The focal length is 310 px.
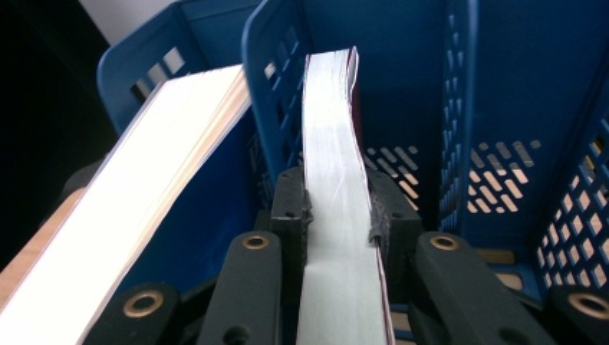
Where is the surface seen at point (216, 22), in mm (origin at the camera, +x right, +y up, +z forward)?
(-57, 99, 204)

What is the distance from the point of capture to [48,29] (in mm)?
1166

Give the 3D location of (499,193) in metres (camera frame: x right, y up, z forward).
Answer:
(0.164, -0.017, 0.259)

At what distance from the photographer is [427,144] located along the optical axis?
237 millimetres

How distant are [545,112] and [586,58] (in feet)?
0.12

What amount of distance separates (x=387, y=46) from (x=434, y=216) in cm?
17.4

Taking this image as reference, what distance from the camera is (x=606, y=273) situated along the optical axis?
180mm

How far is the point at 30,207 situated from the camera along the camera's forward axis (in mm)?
1389

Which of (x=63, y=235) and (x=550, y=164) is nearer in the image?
(x=63, y=235)

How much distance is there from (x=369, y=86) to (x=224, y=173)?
125 mm

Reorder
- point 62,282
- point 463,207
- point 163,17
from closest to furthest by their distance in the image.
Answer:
point 62,282
point 463,207
point 163,17

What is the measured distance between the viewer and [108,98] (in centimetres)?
15.8

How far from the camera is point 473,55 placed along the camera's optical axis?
10.0cm

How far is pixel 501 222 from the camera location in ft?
0.93

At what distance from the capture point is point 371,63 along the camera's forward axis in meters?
0.20

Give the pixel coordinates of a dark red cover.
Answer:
(331, 144)

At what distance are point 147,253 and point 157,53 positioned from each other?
0.14 m

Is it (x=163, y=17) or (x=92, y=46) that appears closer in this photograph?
(x=163, y=17)
